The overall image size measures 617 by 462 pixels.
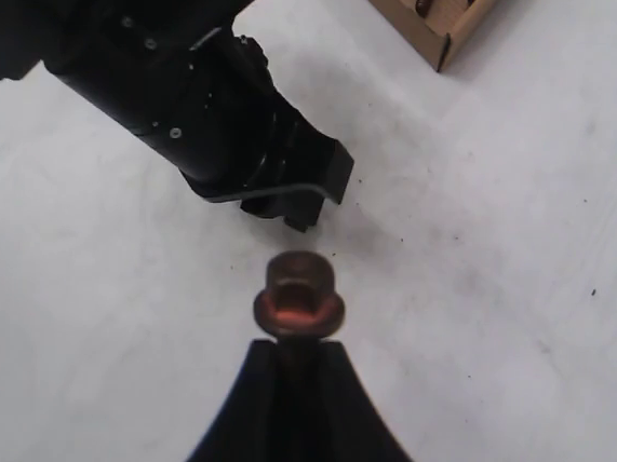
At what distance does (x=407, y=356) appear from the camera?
0.313 m

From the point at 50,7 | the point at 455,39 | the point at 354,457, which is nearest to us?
the point at 354,457

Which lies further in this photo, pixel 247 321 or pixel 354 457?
pixel 247 321

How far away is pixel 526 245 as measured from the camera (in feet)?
1.033

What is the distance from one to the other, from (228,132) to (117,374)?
183 mm

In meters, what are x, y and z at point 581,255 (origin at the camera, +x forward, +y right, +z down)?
(0.311, 0.155, 0.014)

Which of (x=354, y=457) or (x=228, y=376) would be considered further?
(x=228, y=376)

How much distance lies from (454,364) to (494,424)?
38mm

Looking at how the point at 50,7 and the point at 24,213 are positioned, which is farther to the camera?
the point at 24,213

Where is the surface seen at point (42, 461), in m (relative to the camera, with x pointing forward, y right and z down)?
(0.335, -0.163, 0.141)

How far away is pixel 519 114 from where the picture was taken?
32.6 centimetres

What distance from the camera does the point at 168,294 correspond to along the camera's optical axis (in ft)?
1.103

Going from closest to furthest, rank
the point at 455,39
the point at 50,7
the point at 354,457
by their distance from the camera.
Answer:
the point at 354,457 < the point at 50,7 < the point at 455,39

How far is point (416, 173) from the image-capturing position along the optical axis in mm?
330

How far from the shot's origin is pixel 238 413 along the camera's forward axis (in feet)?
0.304

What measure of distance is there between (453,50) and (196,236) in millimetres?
195

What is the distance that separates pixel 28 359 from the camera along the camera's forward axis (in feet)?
1.132

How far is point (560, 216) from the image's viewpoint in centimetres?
31.6

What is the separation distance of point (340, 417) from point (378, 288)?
230 mm

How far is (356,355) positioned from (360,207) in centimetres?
8.8

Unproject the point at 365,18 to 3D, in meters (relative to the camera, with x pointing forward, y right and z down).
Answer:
(0.351, 0.037, -0.138)

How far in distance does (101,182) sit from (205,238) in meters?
0.081

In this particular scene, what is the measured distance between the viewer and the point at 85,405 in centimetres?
33.6
